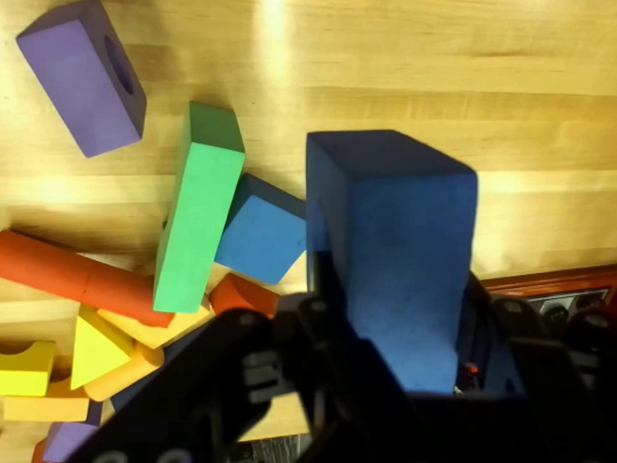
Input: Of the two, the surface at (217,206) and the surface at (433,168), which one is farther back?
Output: The surface at (217,206).
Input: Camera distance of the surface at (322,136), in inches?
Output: Roughly 7.3 inches.
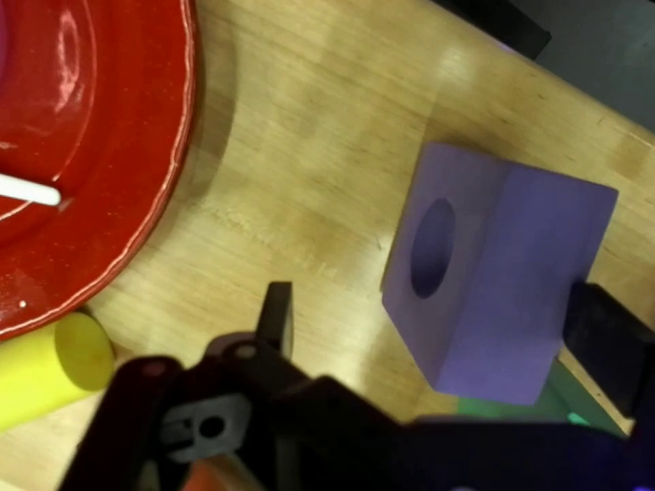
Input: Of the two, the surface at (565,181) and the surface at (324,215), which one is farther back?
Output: The surface at (324,215).
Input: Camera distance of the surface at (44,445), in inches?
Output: Roughly 10.5 inches.
